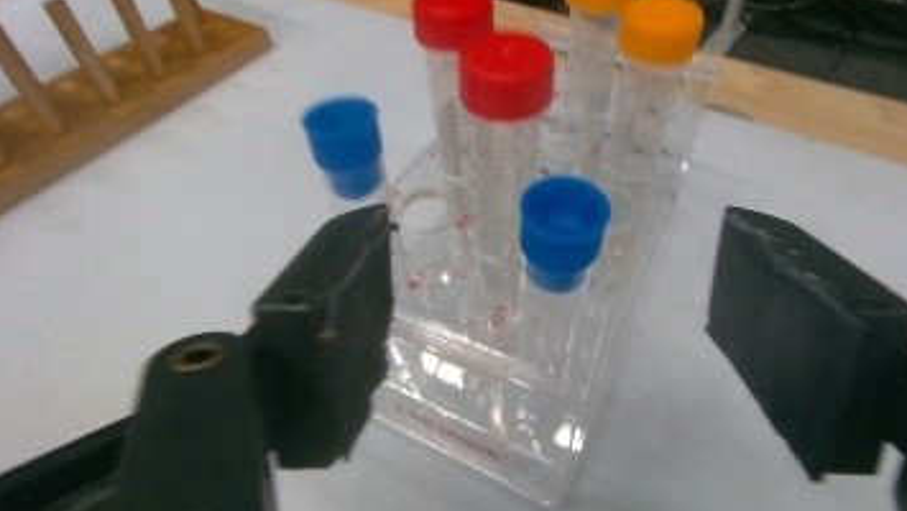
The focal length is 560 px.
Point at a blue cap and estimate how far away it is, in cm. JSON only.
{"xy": [563, 203], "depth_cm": 10.4}
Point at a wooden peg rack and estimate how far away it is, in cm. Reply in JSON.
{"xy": [29, 139], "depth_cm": 28.3}
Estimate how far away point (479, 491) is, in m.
0.176
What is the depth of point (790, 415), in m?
0.078
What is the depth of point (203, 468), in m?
0.048
